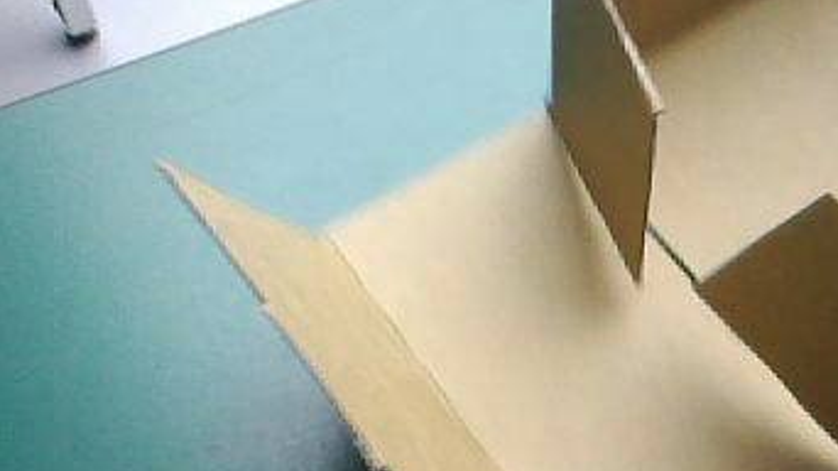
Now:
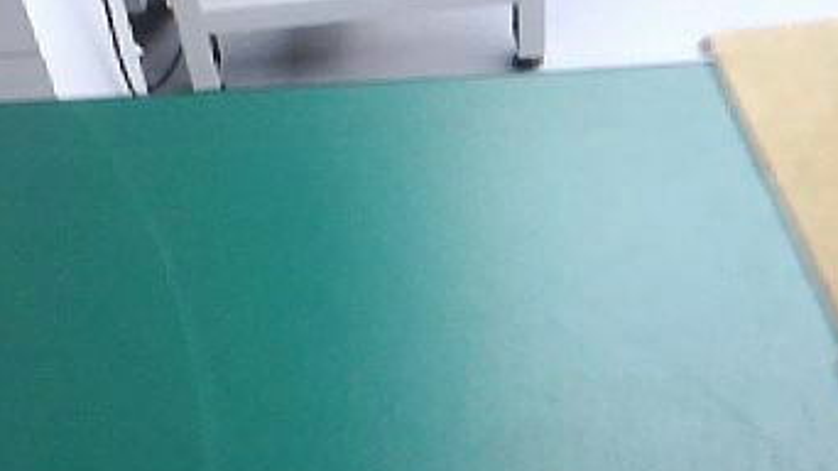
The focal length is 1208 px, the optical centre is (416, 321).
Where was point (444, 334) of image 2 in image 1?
[70, 418]
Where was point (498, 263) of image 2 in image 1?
[105, 314]
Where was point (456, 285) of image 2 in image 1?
[66, 356]
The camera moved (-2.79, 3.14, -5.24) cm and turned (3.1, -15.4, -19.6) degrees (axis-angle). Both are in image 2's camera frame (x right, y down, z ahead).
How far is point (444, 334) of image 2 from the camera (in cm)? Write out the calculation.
In image 1: (70, 418)
Lens distortion: small
Corrected for the turn = (70, 418) rotated by (-3.1, 15.4, 19.6) degrees = (374, 414)
Disparity in y = 414 - 334 = 80 px
Pixels from centre = 414 - 321 = 93 px
Depth = (focal length * move down - pixels from centre * move ahead) / disparity = (1208 * 3.14 - 93 * (-5.24)) / 80 = (3793.12 - (-487.32)) / 80 = 4280.44 / 80 = 53.5 cm
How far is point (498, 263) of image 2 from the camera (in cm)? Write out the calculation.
In image 1: (105, 314)
Lens distortion: small
Corrected for the turn = (105, 314) rotated by (-3.1, 15.4, 19.6) degrees = (439, 331)
Disparity in y = 331 - 263 = 68 px
Pixels from centre = 331 - 321 = 10 px
Depth = (focal length * move down - pixels from centre * move ahead) / disparity = (1208 * 3.14 - 10 * (-5.24)) / 68 = (3793.12 - (-52.4)) / 68 = 3845.52 / 68 = 56.6 cm
